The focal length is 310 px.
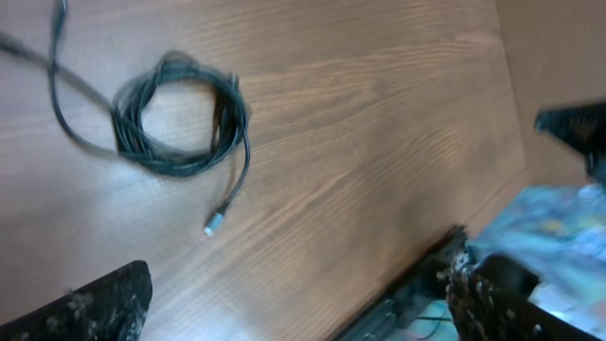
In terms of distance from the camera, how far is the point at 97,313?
71 millimetres

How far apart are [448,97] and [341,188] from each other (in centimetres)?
35.8

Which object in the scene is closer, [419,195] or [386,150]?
[386,150]

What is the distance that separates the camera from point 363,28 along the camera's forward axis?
1.691 feet

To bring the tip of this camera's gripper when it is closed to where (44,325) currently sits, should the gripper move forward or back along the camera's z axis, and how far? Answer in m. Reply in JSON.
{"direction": "back", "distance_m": 0.037}

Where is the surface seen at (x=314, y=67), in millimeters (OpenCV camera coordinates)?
(15, -152, 451)

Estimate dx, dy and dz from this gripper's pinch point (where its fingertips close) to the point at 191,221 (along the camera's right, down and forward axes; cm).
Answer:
(-12.3, 2.1, 24.3)

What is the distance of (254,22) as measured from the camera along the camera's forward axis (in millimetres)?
401

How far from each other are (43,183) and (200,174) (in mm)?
138

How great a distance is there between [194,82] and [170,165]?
9.9 cm

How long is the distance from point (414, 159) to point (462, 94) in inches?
9.41

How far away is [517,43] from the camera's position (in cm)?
79.8

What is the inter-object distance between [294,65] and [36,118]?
11.60 inches

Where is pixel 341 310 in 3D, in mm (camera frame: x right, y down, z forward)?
(53, 200, 442)

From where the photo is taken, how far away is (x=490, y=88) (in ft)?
2.48

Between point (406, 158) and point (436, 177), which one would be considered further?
point (436, 177)

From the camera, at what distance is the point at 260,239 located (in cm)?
38.2

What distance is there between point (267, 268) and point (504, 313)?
1.111 ft

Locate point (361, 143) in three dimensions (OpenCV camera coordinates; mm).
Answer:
(90, -45, 491)

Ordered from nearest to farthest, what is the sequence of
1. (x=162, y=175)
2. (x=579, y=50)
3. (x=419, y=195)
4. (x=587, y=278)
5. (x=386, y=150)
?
1. (x=162, y=175)
2. (x=386, y=150)
3. (x=419, y=195)
4. (x=579, y=50)
5. (x=587, y=278)

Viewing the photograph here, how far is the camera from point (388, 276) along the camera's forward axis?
1.644 ft

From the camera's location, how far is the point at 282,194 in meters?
0.41

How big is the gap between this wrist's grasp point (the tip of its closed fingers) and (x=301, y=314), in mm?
347

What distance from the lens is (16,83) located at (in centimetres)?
26.5

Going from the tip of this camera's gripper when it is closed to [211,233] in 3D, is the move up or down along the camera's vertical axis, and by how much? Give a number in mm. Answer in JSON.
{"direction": "down", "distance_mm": 36}

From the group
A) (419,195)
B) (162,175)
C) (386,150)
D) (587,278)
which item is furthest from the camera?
(587,278)

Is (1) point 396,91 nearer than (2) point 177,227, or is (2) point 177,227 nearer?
(2) point 177,227
